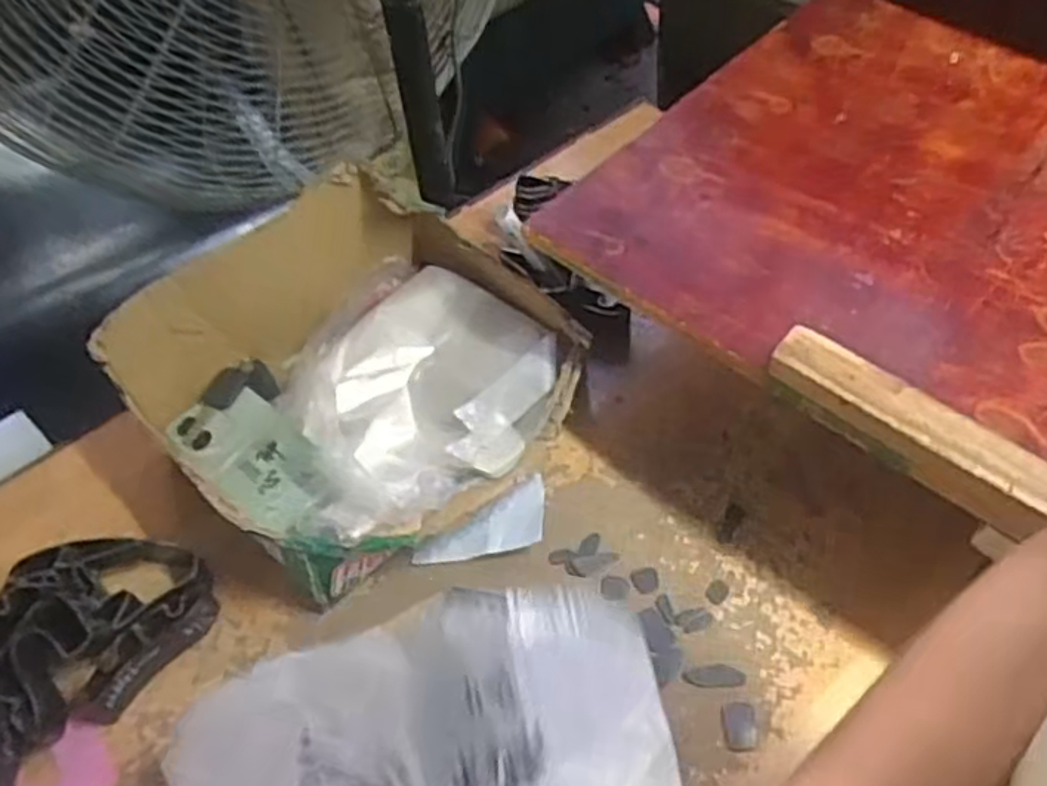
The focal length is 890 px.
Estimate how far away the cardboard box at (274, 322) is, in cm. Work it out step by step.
Edge pixels: (186, 261), (504, 492)
True size ~ 31.1 cm
Size in the image = sqrt((504 - 186)**2 + (492 - 261)**2) = 393 px
Depth = focal length * true size / size in the image = 890 * 31.1 / 393 = 70.4 cm
